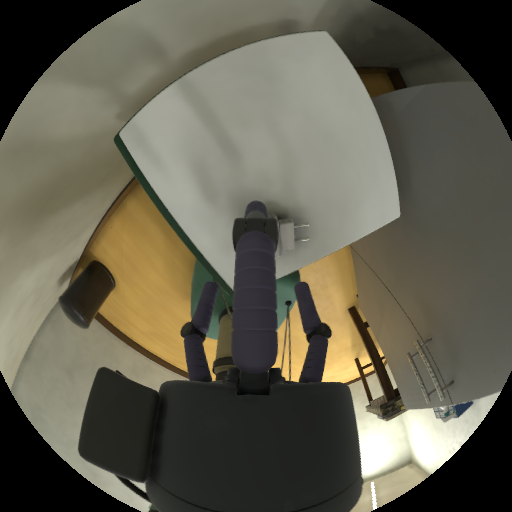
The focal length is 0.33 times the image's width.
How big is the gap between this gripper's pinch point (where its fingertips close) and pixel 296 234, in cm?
9.9

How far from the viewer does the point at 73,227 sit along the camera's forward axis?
317mm

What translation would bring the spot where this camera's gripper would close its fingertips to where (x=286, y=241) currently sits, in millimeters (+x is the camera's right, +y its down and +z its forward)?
(35, -28, 60)

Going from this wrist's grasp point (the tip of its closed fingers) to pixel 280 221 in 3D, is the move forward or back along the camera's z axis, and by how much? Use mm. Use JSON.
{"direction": "forward", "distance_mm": 54}

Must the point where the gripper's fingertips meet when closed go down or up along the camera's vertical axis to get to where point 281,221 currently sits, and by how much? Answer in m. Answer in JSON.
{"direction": "up", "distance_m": 0.050}

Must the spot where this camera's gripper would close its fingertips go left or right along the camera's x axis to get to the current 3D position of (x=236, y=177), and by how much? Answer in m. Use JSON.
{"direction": "left", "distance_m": 0.021}

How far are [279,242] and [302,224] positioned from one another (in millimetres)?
34

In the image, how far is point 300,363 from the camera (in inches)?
58.61

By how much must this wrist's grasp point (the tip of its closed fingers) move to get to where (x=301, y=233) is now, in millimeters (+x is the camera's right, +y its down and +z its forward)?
(57, -40, 76)

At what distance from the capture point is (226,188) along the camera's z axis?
0.573ft

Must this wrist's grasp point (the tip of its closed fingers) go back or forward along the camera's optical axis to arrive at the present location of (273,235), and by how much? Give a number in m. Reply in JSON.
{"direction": "back", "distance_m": 0.074}

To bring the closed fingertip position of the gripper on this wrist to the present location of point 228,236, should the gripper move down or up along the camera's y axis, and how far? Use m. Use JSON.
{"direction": "up", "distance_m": 0.036}

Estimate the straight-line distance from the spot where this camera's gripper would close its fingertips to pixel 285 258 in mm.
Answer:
103

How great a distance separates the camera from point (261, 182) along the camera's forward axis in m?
0.17

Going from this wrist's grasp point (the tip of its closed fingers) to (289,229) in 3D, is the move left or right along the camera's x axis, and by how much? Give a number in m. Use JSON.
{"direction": "right", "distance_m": 0.037}

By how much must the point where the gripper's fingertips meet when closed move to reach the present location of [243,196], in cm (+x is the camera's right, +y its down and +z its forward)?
(-1.4, -7.8, 4.8)

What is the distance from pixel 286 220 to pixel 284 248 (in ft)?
0.11

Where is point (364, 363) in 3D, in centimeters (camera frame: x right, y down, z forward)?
(171.7, 170.1, 190.3)

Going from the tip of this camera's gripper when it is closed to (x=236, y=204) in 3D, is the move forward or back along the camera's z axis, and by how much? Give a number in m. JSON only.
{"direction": "forward", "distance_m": 0.053}

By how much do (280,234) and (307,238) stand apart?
1.41 inches
